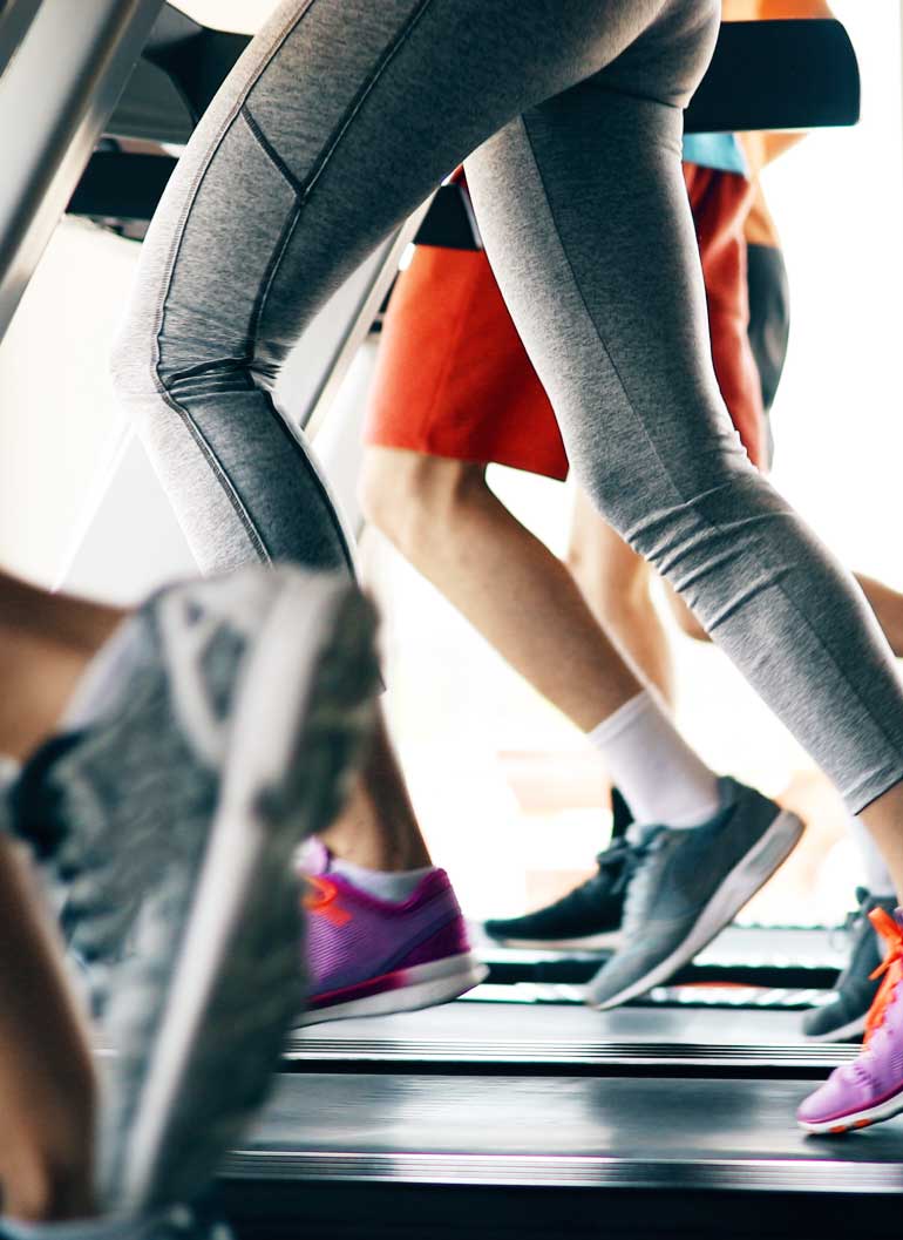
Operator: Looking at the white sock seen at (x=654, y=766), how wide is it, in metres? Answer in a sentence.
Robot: The white sock seen at (x=654, y=766) is approximately 0.08 metres in width.
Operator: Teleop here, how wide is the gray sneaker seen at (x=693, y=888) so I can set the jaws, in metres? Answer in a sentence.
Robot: In reality, the gray sneaker seen at (x=693, y=888) is 0.11 metres wide.
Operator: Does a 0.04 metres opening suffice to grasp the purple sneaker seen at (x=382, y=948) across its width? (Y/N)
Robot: N.
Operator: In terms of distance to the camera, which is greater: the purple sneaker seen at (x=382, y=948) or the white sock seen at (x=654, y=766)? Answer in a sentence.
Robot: When the purple sneaker seen at (x=382, y=948) and the white sock seen at (x=654, y=766) are compared by camera distance, the farther is the white sock.
